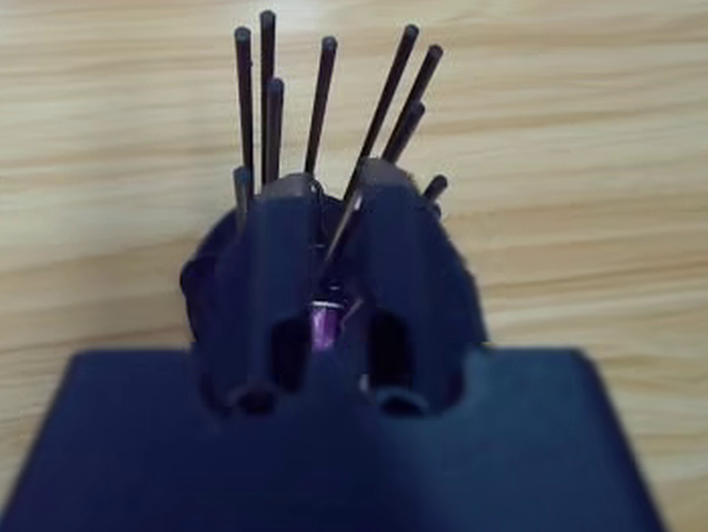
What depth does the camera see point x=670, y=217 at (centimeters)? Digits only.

37.1

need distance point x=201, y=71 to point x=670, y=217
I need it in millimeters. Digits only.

296

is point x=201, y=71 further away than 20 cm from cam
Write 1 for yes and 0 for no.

1

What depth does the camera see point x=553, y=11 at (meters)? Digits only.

0.397

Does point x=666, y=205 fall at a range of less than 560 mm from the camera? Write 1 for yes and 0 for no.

1

